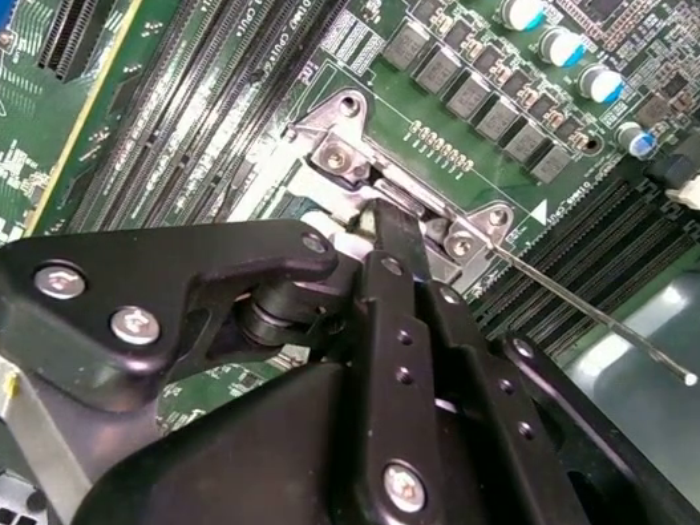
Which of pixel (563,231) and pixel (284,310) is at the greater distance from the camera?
pixel (563,231)
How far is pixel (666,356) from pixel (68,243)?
17.1 cm
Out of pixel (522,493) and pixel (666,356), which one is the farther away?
pixel (666,356)
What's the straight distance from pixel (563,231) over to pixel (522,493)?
10.5 cm
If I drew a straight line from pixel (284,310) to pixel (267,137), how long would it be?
6.1 cm
